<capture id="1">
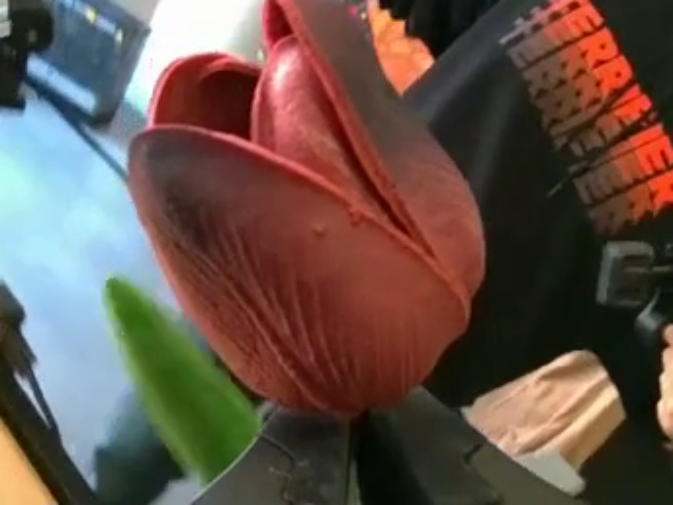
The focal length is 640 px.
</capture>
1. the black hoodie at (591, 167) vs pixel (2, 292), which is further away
The black hoodie at (591, 167)
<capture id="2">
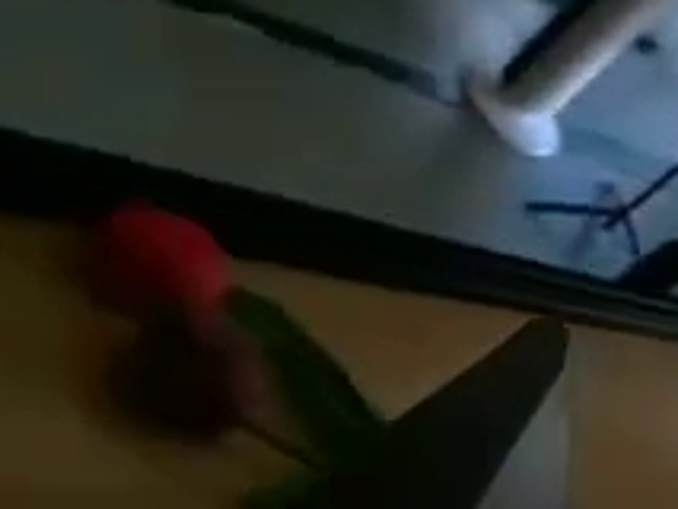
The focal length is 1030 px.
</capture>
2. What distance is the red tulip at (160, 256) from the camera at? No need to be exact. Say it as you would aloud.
Thirty-seven centimetres
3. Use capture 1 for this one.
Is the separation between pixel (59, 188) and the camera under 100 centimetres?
No
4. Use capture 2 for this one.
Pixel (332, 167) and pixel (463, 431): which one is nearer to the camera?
Pixel (463, 431)
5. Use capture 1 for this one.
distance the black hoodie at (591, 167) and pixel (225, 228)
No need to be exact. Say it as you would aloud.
Sixty-six centimetres
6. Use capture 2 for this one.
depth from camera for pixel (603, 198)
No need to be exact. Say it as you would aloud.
Two hundred forty-seven centimetres
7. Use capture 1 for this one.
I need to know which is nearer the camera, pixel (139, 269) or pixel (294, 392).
Pixel (294, 392)
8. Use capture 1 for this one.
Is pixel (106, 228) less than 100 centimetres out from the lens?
No
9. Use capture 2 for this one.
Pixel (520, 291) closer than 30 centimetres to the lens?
No
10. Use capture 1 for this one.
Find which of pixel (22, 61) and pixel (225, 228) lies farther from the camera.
Pixel (22, 61)
